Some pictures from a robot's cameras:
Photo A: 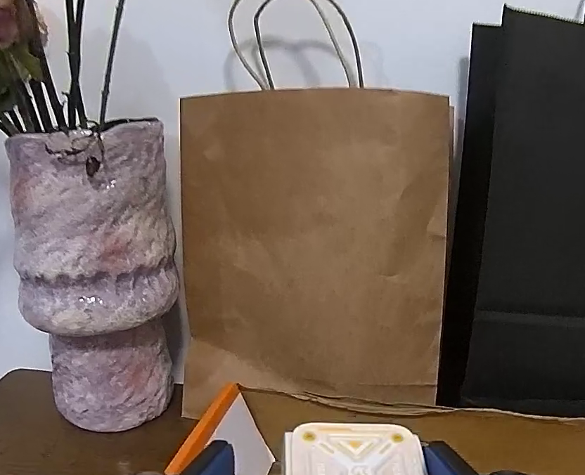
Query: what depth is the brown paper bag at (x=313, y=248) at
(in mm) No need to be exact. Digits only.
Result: 377
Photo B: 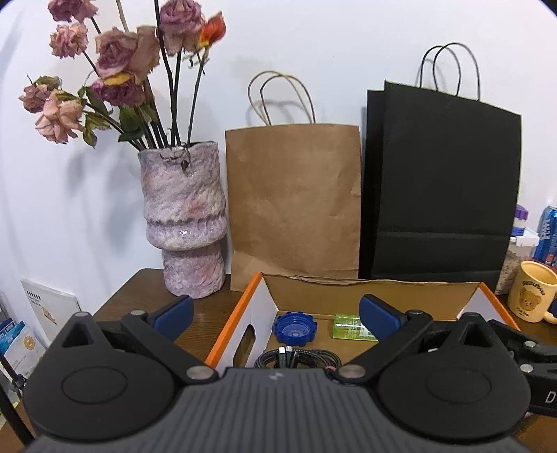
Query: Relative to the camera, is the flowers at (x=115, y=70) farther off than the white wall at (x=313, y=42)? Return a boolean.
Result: false
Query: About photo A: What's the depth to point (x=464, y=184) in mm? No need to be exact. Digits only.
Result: 371
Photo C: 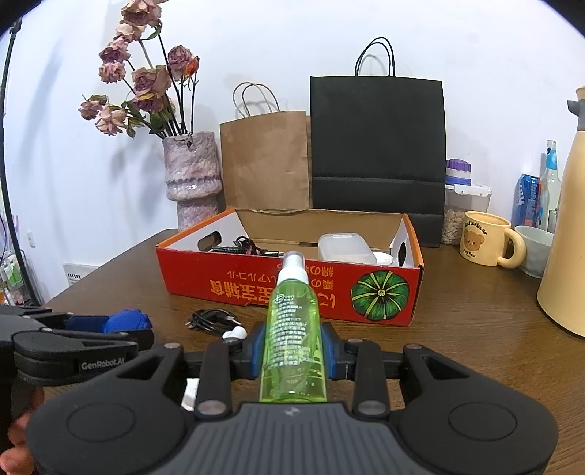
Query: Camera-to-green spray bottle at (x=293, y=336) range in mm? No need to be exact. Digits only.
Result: 115
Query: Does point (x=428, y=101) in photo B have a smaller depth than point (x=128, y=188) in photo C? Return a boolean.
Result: true
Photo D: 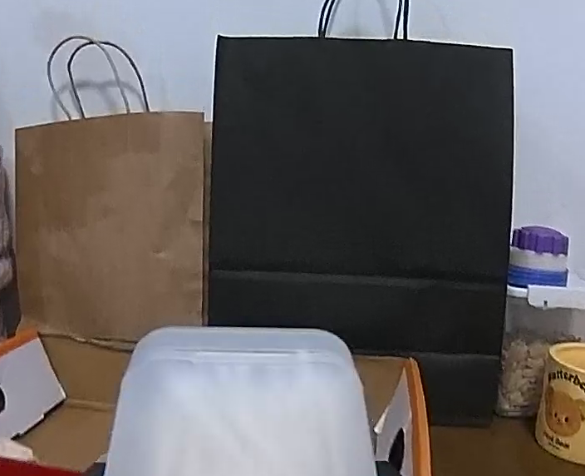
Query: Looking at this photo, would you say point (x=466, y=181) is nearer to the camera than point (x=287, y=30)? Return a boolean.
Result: true
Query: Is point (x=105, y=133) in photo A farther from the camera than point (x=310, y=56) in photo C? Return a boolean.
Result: false
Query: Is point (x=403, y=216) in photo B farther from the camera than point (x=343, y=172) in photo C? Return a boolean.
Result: false
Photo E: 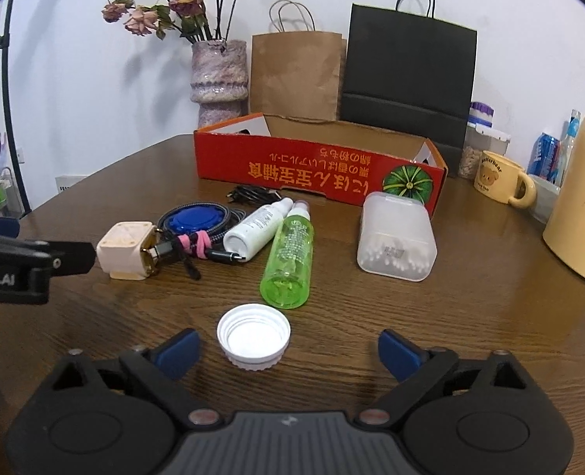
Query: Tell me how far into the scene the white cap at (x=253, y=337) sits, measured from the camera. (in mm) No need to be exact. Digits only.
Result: 152
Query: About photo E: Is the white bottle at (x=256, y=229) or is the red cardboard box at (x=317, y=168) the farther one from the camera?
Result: red cardboard box
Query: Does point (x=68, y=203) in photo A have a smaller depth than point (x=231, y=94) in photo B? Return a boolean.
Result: true
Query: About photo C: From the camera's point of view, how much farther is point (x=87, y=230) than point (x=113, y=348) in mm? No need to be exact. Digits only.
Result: 701
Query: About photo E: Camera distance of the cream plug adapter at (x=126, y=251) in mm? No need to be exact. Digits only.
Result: 193
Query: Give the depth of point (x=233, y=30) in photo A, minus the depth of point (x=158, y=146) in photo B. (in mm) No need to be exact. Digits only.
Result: 88
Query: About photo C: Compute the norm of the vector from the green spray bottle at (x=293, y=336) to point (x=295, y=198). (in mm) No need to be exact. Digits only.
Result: 462
